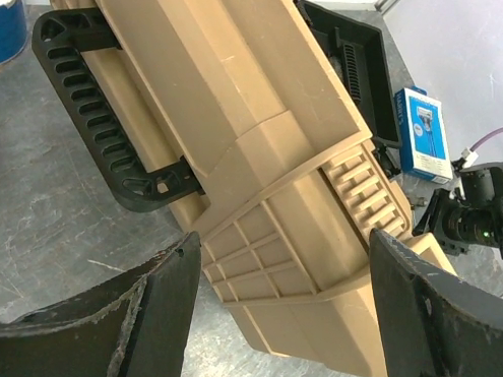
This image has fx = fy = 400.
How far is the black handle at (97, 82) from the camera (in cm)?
25.2
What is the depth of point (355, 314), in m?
0.185
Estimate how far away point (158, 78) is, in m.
0.238
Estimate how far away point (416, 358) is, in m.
0.094
